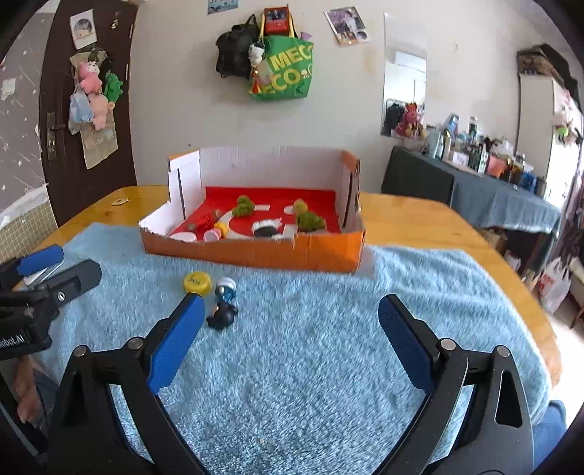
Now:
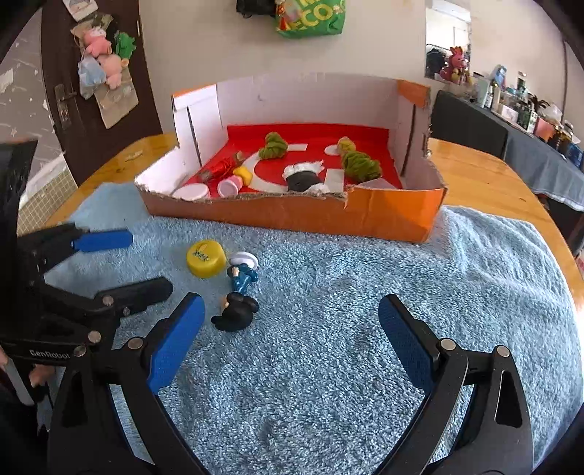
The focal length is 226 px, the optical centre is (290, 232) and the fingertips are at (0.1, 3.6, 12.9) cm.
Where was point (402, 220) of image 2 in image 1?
[334, 255]
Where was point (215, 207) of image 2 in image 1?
[205, 247]
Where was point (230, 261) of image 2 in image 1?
[216, 284]
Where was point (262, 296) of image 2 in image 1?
[239, 307]
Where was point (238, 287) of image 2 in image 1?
[223, 299]
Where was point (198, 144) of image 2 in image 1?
[184, 200]
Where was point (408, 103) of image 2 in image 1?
[347, 170]
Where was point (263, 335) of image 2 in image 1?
[241, 330]
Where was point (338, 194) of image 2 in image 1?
[289, 239]
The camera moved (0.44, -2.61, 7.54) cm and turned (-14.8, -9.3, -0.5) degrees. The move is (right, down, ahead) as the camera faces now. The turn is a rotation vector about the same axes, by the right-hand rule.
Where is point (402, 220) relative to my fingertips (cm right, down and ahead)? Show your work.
In image 1: (334, 255)
Lens distortion: too large to triangulate
Depth by eye: about 14.6 cm
Right of the camera: about 8.0 cm
Down from the camera: about -0.9 cm
Offset = (right, down, depth) - fingertips = (8.0, -0.9, 14.6) - (0.1, 3.6, 12.9) = (7.9, -4.5, 1.7) cm
Between the fingers? no
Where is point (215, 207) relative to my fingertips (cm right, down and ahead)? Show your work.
In image 1: (205, 247)
Lens distortion: too large to triangulate
Depth by eye: about 17.1 cm
Right of the camera: about -5.9 cm
Down from the camera: about -2.0 cm
Offset = (right, down, depth) - fingertips = (-5.9, -2.0, 17.1) - (0.1, 3.6, 12.9) = (-6.0, -5.6, 4.2) cm
Between the fingers? no
